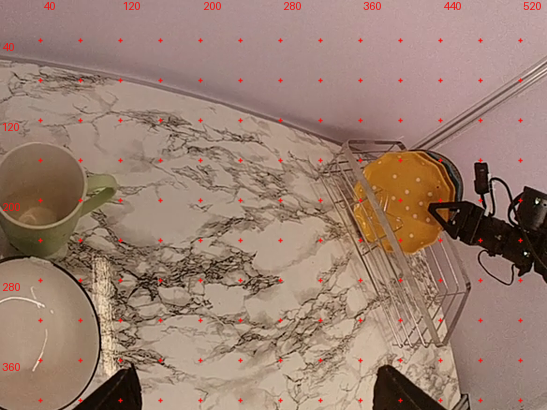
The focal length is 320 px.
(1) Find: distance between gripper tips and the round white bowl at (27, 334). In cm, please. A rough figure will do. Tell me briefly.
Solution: Estimated at 24 cm.
